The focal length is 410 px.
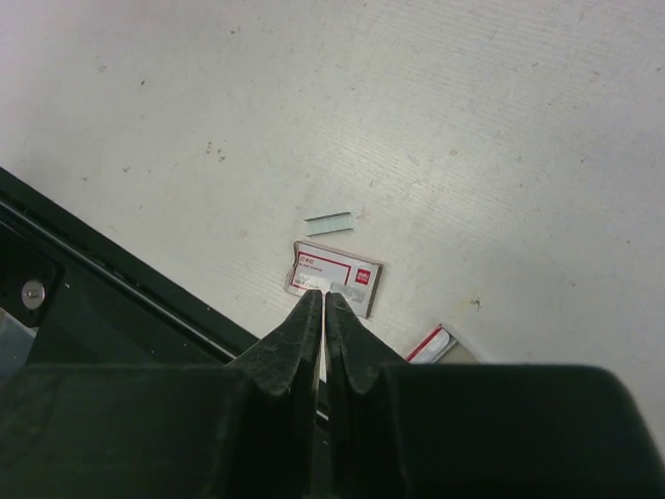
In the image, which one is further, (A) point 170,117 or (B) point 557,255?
(A) point 170,117

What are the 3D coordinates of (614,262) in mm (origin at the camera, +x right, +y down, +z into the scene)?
(178, 9, 253)

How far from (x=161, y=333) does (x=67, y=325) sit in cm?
10.8

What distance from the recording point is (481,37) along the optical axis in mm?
282

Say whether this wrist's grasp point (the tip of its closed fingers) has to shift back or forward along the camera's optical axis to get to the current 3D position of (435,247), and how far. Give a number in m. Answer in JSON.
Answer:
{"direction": "forward", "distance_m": 0.137}

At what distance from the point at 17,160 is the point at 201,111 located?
224 millimetres

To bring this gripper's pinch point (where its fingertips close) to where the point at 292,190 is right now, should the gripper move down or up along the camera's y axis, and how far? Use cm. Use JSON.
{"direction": "up", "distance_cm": 6.4}

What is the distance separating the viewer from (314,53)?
320mm

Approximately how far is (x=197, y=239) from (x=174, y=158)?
7.6 cm

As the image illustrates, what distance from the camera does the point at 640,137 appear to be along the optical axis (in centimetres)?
25.1

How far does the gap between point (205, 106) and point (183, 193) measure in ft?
0.253

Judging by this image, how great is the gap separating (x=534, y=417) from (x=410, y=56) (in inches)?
12.17

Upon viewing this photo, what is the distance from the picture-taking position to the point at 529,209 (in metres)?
0.269

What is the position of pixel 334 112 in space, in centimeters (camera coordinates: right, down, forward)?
(0.3, -10.4, 31.3)

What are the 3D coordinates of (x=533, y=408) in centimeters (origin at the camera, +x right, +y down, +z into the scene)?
(1.6, 1.3, 3.2)

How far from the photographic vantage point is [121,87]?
1.242ft

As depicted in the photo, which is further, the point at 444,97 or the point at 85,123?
the point at 85,123

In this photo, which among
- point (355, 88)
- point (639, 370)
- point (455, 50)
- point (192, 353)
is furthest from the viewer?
point (192, 353)

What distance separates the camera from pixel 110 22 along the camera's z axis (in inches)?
15.17

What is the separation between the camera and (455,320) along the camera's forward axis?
281mm

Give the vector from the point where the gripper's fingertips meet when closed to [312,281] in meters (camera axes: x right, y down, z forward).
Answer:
(-0.011, 0.006, 0.158)

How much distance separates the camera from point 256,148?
0.332m

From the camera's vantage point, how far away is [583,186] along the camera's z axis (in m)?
0.260

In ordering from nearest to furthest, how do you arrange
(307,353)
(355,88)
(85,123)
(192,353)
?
(307,353) → (355,88) → (192,353) → (85,123)

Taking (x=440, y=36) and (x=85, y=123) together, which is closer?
(x=440, y=36)

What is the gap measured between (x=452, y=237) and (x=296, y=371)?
0.229 meters

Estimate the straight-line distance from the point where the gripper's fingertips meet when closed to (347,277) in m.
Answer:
0.147
